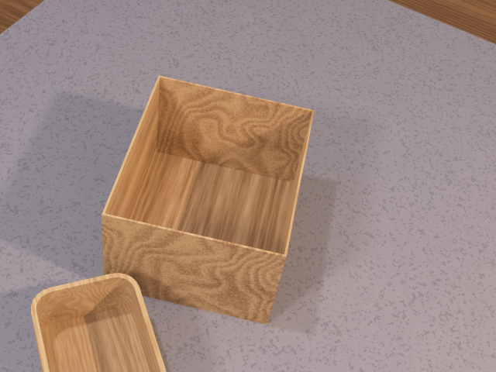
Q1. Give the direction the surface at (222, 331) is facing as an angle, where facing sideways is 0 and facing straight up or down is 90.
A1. 90 deg.

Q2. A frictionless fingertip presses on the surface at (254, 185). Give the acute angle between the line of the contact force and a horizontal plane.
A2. 90 deg.

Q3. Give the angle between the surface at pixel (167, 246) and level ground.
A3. 90 deg.

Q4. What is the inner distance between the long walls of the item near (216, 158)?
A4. 15.7 cm.

